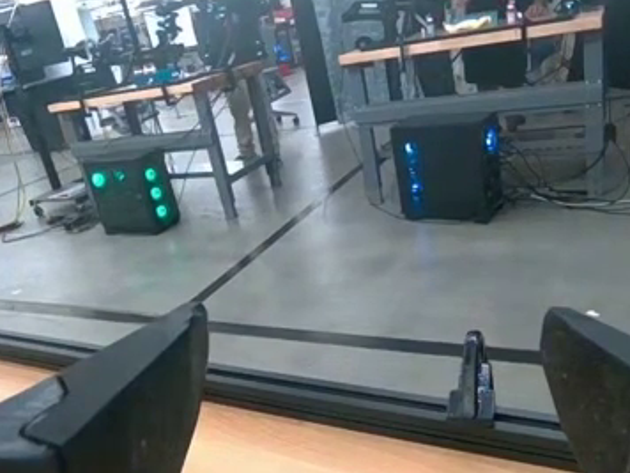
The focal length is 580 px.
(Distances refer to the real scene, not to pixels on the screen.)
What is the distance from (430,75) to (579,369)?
3289 millimetres

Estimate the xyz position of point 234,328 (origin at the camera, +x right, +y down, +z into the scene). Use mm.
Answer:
(-325, 375, 2332)

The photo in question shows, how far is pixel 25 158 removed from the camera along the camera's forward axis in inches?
219.57

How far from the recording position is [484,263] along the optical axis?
8.008ft

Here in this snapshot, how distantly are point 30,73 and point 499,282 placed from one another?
3093 mm

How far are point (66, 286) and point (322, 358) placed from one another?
5.749 feet

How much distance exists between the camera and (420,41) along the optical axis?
2669mm

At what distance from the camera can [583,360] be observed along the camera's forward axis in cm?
9.1

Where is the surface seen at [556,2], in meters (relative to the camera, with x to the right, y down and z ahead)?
(1.152, -1.111, 2.711)

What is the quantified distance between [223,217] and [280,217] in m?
0.422

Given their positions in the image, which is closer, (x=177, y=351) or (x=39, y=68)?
(x=177, y=351)

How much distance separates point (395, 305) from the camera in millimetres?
2252

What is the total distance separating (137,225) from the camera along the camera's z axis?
368.8 cm

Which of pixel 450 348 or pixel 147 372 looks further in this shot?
pixel 450 348

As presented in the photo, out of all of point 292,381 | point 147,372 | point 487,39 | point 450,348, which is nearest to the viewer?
point 147,372

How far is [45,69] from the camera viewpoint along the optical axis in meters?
3.652

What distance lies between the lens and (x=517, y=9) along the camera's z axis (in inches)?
107.39

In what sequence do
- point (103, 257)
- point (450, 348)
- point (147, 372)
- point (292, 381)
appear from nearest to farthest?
point (147, 372)
point (292, 381)
point (450, 348)
point (103, 257)

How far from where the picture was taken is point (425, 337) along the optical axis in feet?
6.611

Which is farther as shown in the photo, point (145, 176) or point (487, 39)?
point (145, 176)

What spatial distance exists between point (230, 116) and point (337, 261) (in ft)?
5.728

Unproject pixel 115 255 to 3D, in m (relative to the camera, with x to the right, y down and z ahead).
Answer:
(-1.158, 0.115, 3.366)

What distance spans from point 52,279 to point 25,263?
1.566 feet
